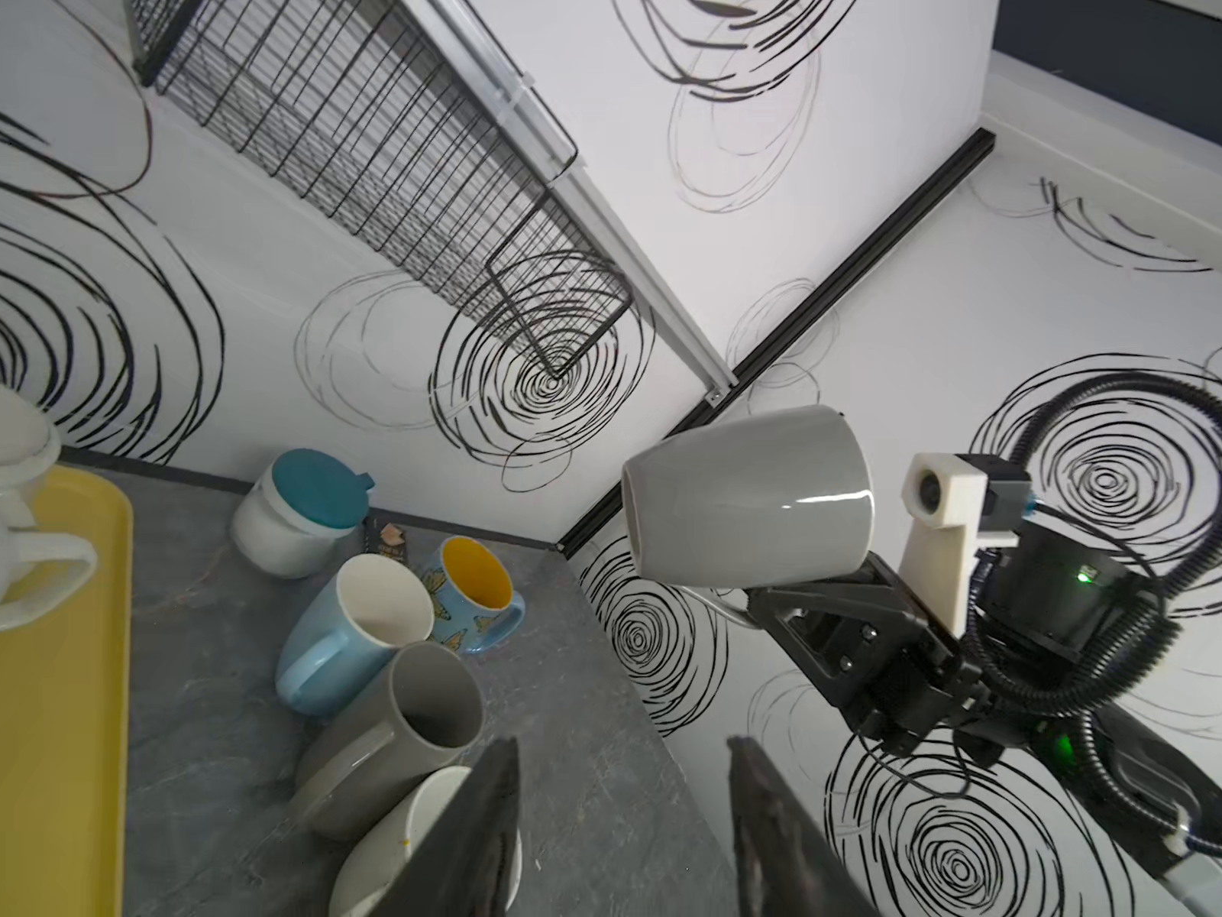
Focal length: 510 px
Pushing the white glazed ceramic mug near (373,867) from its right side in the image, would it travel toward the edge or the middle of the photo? the edge
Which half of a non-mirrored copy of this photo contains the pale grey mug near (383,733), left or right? left
